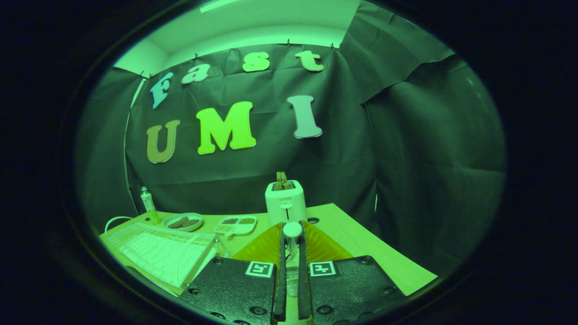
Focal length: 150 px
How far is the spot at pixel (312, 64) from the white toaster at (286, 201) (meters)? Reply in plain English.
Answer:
The distance of the spot at pixel (312, 64) from the white toaster at (286, 201) is about 1.02m.
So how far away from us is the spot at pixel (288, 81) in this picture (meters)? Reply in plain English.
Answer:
The estimated depth of the spot at pixel (288, 81) from the camera is 0.76m.
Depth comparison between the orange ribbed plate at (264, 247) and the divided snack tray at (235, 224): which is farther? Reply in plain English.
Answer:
When the orange ribbed plate at (264, 247) and the divided snack tray at (235, 224) are compared by camera distance, the farther is the divided snack tray.
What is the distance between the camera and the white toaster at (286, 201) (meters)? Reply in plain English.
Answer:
The camera is separated from the white toaster at (286, 201) by 0.41m.
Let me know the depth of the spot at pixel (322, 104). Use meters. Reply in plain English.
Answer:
Along the camera's viewing axis, the spot at pixel (322, 104) is 0.78m out.
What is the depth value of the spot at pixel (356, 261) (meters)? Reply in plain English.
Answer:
Seen from the camera, the spot at pixel (356, 261) lies at a depth of 0.06m.
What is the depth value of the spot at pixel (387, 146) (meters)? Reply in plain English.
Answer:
In this image, the depth of the spot at pixel (387, 146) is roughly 0.67m.
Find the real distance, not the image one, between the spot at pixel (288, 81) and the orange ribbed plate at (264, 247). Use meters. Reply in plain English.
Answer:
The segment joining the spot at pixel (288, 81) and the orange ribbed plate at (264, 247) has a length of 0.96m.
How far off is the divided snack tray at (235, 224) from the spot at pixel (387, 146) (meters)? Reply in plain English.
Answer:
The distance of the spot at pixel (387, 146) from the divided snack tray at (235, 224) is about 0.86m.
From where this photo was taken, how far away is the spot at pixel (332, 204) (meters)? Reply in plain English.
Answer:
The camera is separated from the spot at pixel (332, 204) by 0.70m.
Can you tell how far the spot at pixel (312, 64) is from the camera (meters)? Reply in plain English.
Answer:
The camera sees the spot at pixel (312, 64) at a depth of 0.77m.
